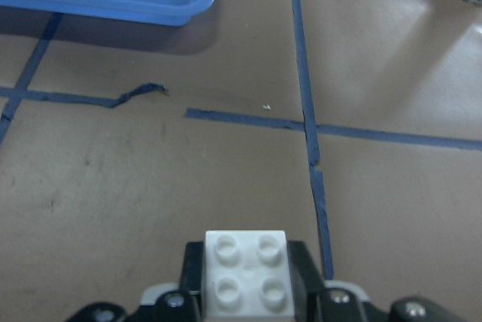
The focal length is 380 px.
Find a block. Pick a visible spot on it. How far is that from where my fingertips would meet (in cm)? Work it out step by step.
Where the fingertips would meet: at (246, 269), depth ~ 16.0 cm
Block: at (245, 281), depth ~ 13.5 cm
Ahead = object depth - fingertip depth = 13.5 - 16.0 = -2.5 cm
Right of the fingertips ~ -0.2 cm
Down from the fingertips ~ -0.5 cm
Straight-line distance = sqrt(ahead**2 + right**2 + down**2) = sqrt((-2.5)**2 + (-0.2)**2 + (-0.5)**2) = 2.6 cm
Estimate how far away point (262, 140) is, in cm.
30.9
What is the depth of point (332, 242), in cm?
26.2
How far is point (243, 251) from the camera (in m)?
0.142
